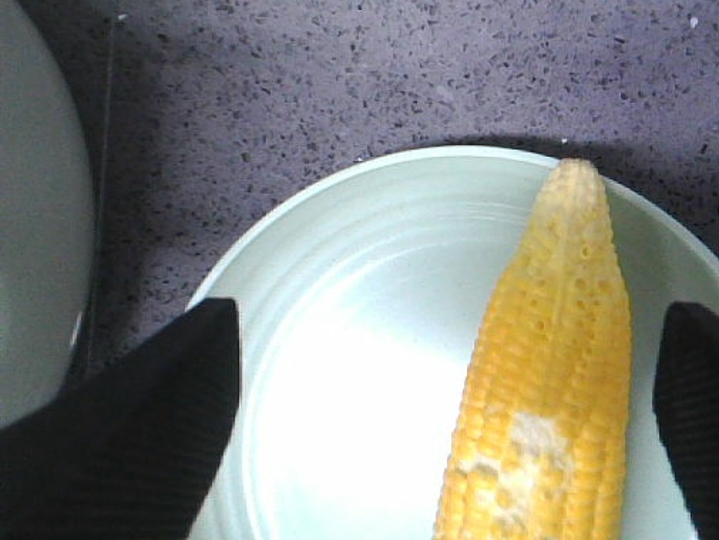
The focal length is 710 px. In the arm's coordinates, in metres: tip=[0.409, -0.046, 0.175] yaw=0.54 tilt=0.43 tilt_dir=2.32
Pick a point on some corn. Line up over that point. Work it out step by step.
Corn: at (536, 468)
Going straight down, the gripper lands at: (479, 293)
Error right in the image ≈ 0.016 m
Error up in the image ≈ -0.032 m
Image right, in the arm's axes = (cos(yaw), sin(yaw)) = (cos(0.54), sin(0.54)) = (0.858, 0.514)
Image up, in the arm's axes = (-sin(yaw), cos(yaw)) = (-0.514, 0.858)
Move = error right × image right + error up × image up = 0.016 × (0.858, 0.514) + (-0.032) × (-0.514, 0.858) = (0.030, -0.019) m
New position = tip + move = (0.409, -0.046) + (0.030, -0.019) = (0.439, -0.065) m
Distance to move = √(0.030² + (-0.019)²) = 0.036 m
Already lined up (within 0.02 m)? 0.036 ≥ 0.02, so no
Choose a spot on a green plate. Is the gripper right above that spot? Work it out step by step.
Green plate: at (362, 282)
Going straight down, the gripper lands at: (479, 293)
Error right in the image ≈ -0.037 m
Error up in the image ≈ 0.002 m
Image right, in the arm's axes = (cos(yaw), sin(yaw)) = (cos(0.54), sin(0.54)) = (0.858, 0.514)
Image up, in the arm's axes = (-sin(yaw), cos(yaw)) = (-0.514, 0.858)
Move = error right × image right + error up × image up = -0.037 × (0.858, 0.514) + 0.002 × (-0.514, 0.858) = (-0.033, -0.017) m
New position = tip + move = (0.409, -0.046) + (-0.033, -0.017) = (0.376, -0.063) m
Distance to move = √((-0.033)² + (-0.017)²) = 0.037 m
Lined up (within 0.02 m)? 0.037 ≥ 0.02, so no
